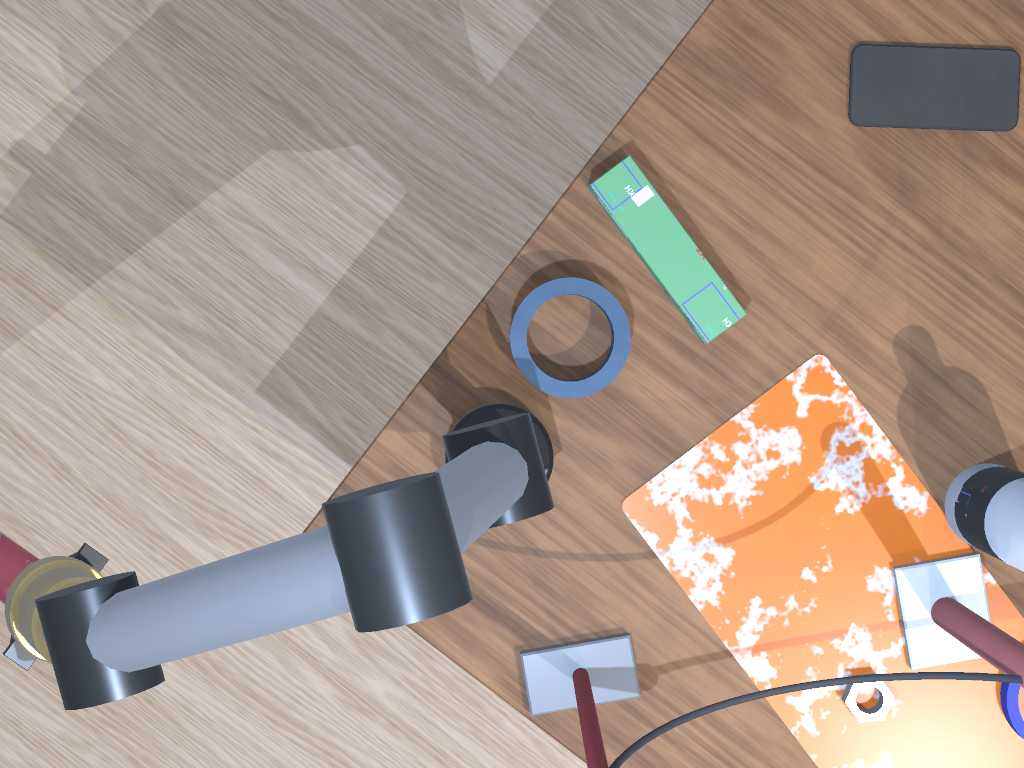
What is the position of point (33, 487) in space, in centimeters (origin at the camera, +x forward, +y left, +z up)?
(269.4, 64.4, -13.9)

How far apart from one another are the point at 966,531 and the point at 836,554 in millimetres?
126

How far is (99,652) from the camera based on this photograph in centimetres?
135.8

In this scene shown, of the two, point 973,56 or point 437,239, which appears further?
point 437,239

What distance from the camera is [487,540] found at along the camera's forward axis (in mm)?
1787

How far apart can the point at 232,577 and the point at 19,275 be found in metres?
1.527

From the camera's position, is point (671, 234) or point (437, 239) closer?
point (671, 234)

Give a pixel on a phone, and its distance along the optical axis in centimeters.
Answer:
(934, 87), 176.4 centimeters

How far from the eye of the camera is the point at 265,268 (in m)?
2.683

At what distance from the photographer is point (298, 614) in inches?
48.53

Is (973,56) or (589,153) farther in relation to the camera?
(589,153)

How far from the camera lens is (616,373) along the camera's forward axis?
1.734m

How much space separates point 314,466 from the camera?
2.693 metres

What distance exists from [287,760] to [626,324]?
1.195 metres

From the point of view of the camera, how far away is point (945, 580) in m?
1.771

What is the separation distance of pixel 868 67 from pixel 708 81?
0.141m

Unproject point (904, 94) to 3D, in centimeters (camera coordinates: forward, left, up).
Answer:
(176.5, -34.6, 25.5)

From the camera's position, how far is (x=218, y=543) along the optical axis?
269.6cm
